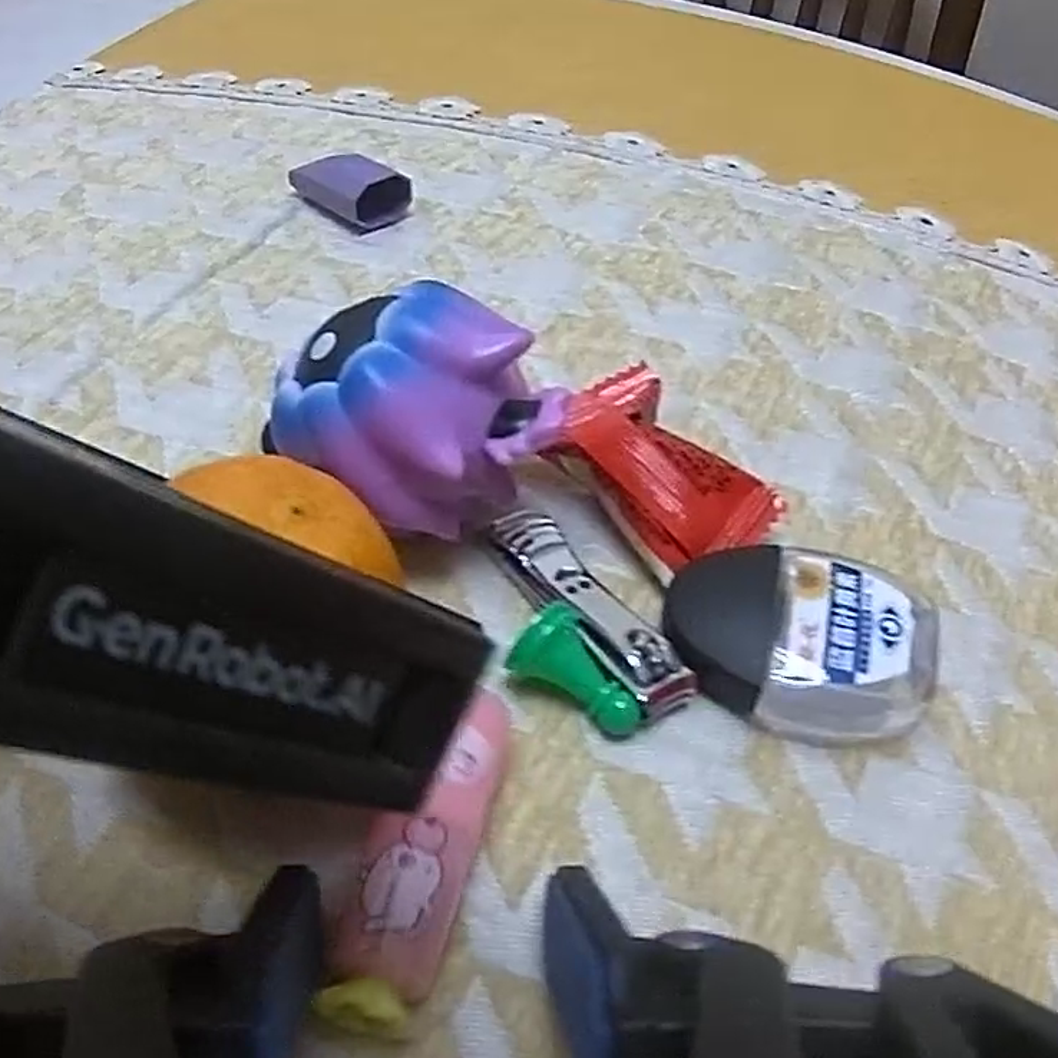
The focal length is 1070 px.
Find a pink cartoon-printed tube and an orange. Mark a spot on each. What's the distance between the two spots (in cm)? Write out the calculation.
Pink cartoon-printed tube: at (400, 909), depth ≈ 15.2 cm
Orange: at (281, 495), depth ≈ 15.6 cm
Difference across the image ≈ 6.3 cm
Depth difference = 15.6 - 15.2 = 0.4 cm
Distance = sqrt(difference across the image^2 + depth difference^2) = sqrt(6.3^2 + 0.4^2) = 6.3 cm
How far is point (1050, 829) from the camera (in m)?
0.177
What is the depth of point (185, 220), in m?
0.308
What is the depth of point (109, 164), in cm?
33.7
